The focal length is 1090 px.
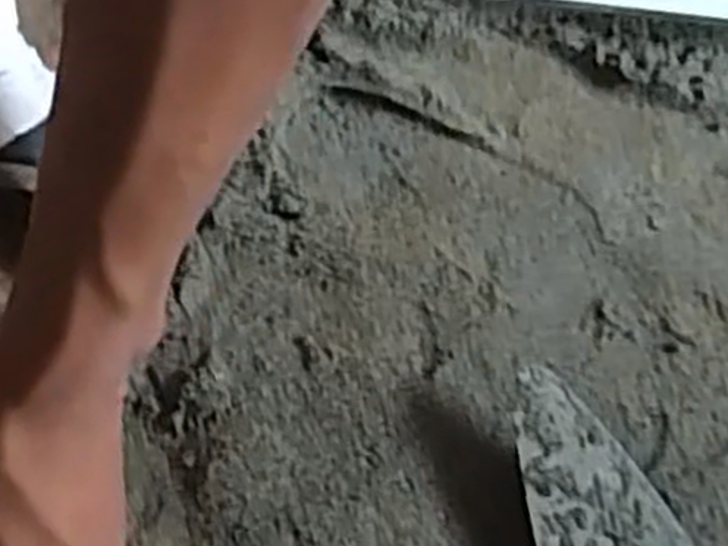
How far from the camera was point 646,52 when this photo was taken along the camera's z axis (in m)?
0.825

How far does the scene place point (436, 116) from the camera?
77.3 centimetres

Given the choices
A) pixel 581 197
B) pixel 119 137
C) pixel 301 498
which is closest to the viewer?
pixel 119 137

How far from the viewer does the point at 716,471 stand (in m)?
0.655

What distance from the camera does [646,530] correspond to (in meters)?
0.614

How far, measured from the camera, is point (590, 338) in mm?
703

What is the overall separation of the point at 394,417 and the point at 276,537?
103 mm

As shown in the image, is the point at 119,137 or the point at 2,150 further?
the point at 2,150

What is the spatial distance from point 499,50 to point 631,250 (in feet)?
0.594

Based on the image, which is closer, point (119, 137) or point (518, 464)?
point (119, 137)

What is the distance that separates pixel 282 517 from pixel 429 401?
0.382 feet

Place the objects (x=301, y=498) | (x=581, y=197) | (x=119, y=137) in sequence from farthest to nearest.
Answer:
(x=581, y=197), (x=301, y=498), (x=119, y=137)

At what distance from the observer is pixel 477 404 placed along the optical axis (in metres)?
0.663

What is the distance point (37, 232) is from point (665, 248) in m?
0.528

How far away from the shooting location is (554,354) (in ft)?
2.260

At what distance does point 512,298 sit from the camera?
705 mm

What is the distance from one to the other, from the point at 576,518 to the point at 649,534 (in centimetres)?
4.2

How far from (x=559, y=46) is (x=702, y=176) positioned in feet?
0.454

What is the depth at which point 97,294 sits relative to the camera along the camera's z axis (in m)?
0.306

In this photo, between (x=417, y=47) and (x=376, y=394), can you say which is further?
(x=417, y=47)

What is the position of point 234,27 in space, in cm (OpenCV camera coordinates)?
(-3.3, -6.2, 28.2)

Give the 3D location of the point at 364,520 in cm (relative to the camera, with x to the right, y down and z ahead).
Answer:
(0.0, 13.9, 60.9)

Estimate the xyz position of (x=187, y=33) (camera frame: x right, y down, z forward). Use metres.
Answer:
(-0.045, -0.060, 0.278)
